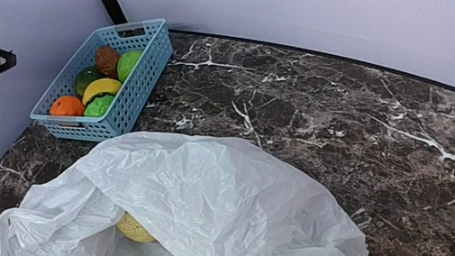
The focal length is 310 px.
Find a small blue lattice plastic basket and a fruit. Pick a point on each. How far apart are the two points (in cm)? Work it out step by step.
Small blue lattice plastic basket: pixel (156, 37), depth ≈ 60.6 cm
Fruit: pixel (130, 59), depth ≈ 58.4 cm
Difference in the image plane ≈ 7.1 cm
Depth difference = 60.6 - 58.4 = 2.2 cm
Distance = √(difference in the image plane² + depth difference²) = √(7.1² + 2.2²) = 7.4 cm
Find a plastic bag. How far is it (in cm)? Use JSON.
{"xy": [256, 240], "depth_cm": 20.0}
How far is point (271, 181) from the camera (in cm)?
23.4
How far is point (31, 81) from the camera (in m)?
0.714
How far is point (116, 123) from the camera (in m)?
0.511
